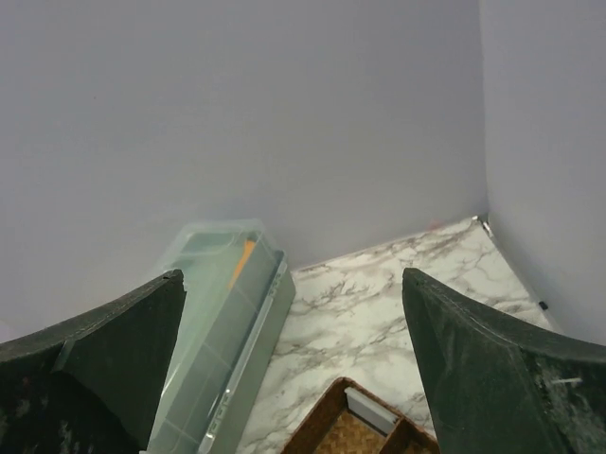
For the spot at pixel (32, 308) and the spot at pixel (135, 329), how much farther from the camera is the first in cm? No need to be exact. Just the number.
80
Not the pixel distance, the real one: how far is the spot at pixel (86, 47) from the spot at pixel (448, 195) in cm? No need to be exact. Just the number.
71
Estimate the distance between the camera and the spot at pixel (398, 369). Measure in cm. No need to be exact. Just the number.
62
how far away is the spot at pixel (398, 369) from the spot at pixel (32, 308)
Measure in cm. No need to be exact. Just the number.
88
Now determine: the spot at pixel (86, 47) or the spot at pixel (448, 195), which is farther from the camera?
spot at pixel (448, 195)
Between the spot at pixel (135, 329) and the spot at pixel (172, 364), what's the distance in cm? No need to be exact. Just the number.
45
I'd like the distance from the camera to the spot at pixel (172, 364). Measure in cm. No need to be exact. Just the number.
51
